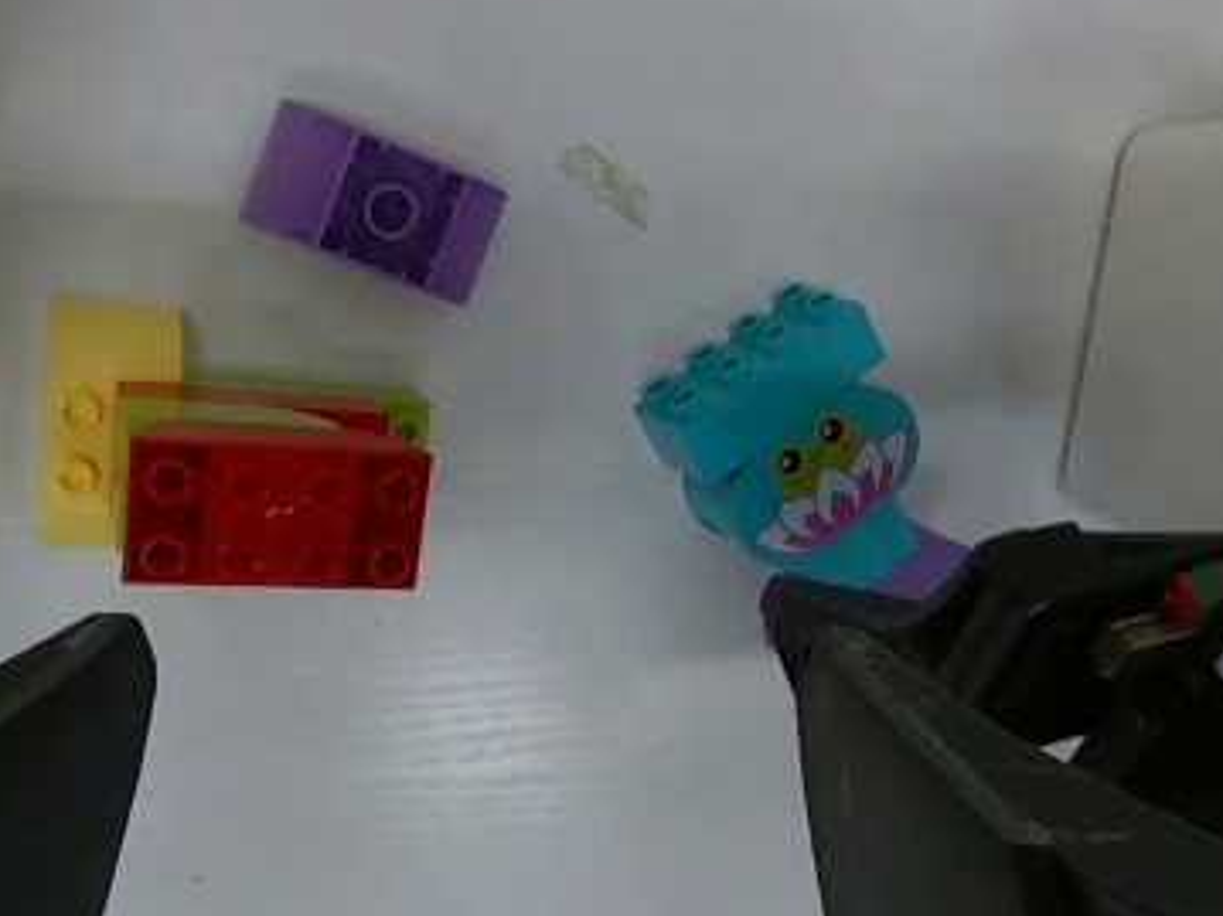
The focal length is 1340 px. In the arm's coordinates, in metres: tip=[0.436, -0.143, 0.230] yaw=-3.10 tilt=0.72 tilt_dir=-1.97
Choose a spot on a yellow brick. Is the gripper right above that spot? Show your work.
Yellow brick: at (107, 345)
Where the gripper would land: (239, 417)
Offset right in the picture ≈ -0.024 m
Offset up in the picture ≈ 0.011 m
Picture right, in the arm's axes = (cos(yaw), sin(yaw)) = (cos(-3.10), sin(-3.10)) = (-0.999, -0.042)
Picture up, in the arm's axes = (-sin(yaw), cos(yaw)) = (0.042, -0.999)
Move = offset right × picture right + offset up × picture up = -0.024 × (-0.999, -0.042) + 0.011 × (0.042, -0.999) = (0.024, -0.010) m
Goal = tip + move = (0.436, -0.143) + (0.024, -0.010) = (0.460, -0.153) m
Length of the move = √(0.024² + (-0.010)²) = 0.026 m
Lined up (within 0.02 m)? 0.026 ≥ 0.02, so no
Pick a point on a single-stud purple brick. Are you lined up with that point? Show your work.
Single-stud purple brick: at (342, 185)
Where the gripper would land: (239, 417)
Offset right in the picture ≈ 0.033 m
Offset up in the picture ≈ 0.049 m
Picture right, in the arm's axes = (cos(yaw), sin(yaw)) = (cos(-3.10), sin(-3.10)) = (-0.999, -0.042)
Picture up, in the arm's axes = (-sin(yaw), cos(yaw)) = (0.042, -0.999)
Move = offset right × picture right + offset up × picture up = 0.033 × (-0.999, -0.042) + 0.049 × (0.042, -0.999) = (-0.031, -0.050) m
Goal = tip + move = (0.436, -0.143) + (-0.031, -0.050) = (0.405, -0.193) m
Length of the move = √((-0.031)² + (-0.050)²) = 0.059 m
Lined up (within 0.02 m)? 0.059 ≥ 0.02, so no
